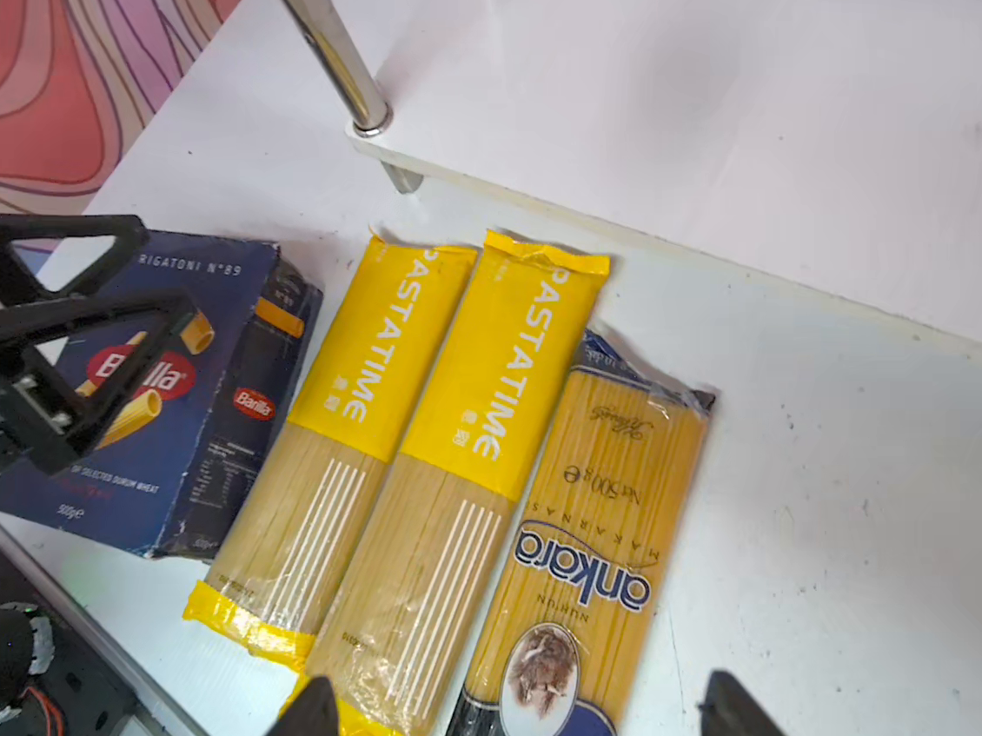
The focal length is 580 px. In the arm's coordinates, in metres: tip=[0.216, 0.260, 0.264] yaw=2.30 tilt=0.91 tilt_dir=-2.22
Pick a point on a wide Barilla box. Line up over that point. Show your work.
Wide Barilla box: pixel (152, 495)
Going straight down, the gripper lands at: (616, 668)
Gap right in the picture: about -0.256 m
Gap up in the picture: about 0.088 m
Picture right, in the arm's axes = (cos(yaw), sin(yaw)) = (cos(2.30), sin(2.30)) = (-0.666, 0.746)
Picture up, in the arm's axes = (-sin(yaw), cos(yaw)) = (-0.746, -0.666)
Move = gap right * picture right + gap up * picture up = -0.256 * (-0.666, 0.746) + 0.088 * (-0.746, -0.666) = (0.105, -0.250) m
Target = tip + move = (0.216, 0.260) + (0.105, -0.250) = (0.321, 0.010) m
Distance to move = sqrt(0.105^2 + (-0.250)^2) = 0.271 m
Lined up before moving (within 0.02 m)? 0.271 >= 0.02, so no
